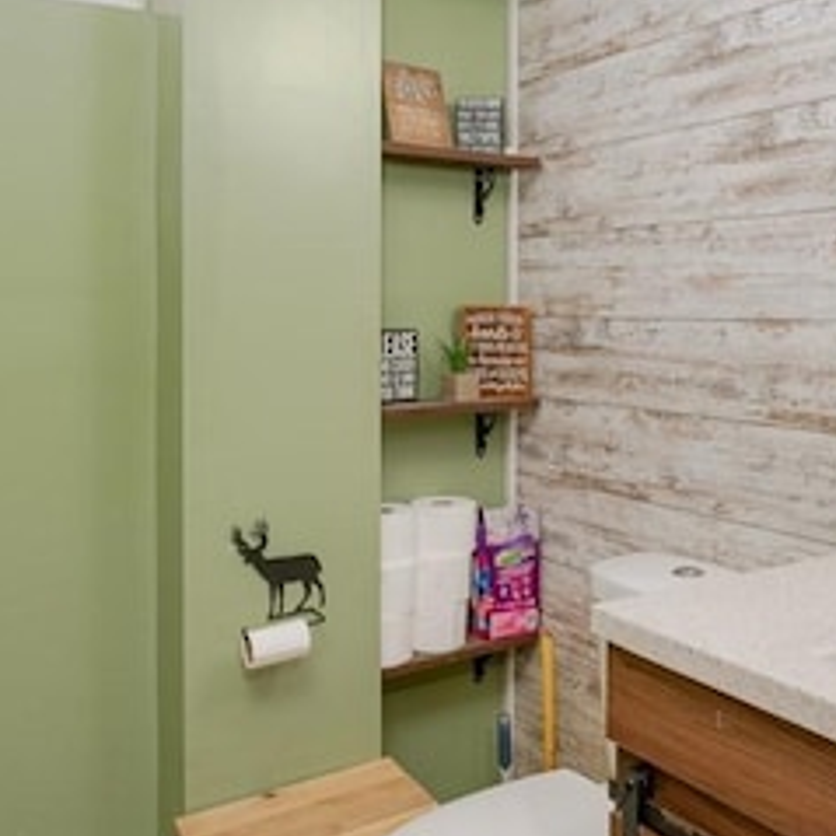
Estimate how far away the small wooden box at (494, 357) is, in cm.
231.4
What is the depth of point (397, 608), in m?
2.117
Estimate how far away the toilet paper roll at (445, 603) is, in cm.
216.6
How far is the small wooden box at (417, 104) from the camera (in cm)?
223.0
